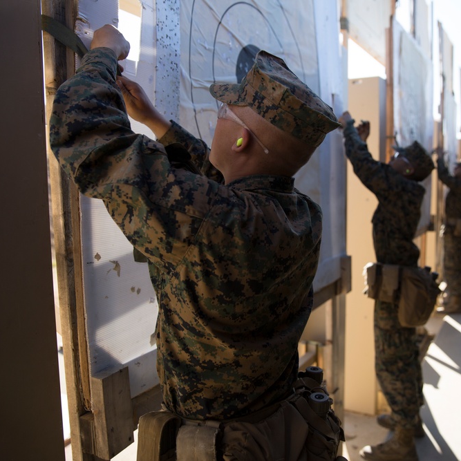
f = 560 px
Camera-to-clear safety glasses range (meters)?
Answer:
The clear safety glasses sit about 1.182 metres away.
Looking at this photo, what's the depth of the camouflage patrol cap at x=279, y=100 (meters)?
Answer:
Roughly 1.138 metres from the viewpoint.
Tell me the distance from the viewpoint to the camouflage utility uniform at x=199, y=250. Give it in meters.
Answer:
It's about 1.046 metres away.
Could you check if the spot at pixel x=101, y=8 is closer to the camera than 2 metres?
Answer:
yep
Camera-to-spot at pixel x=16, y=14 range (meters)?
Answer:
I'd estimate 1.083 metres.
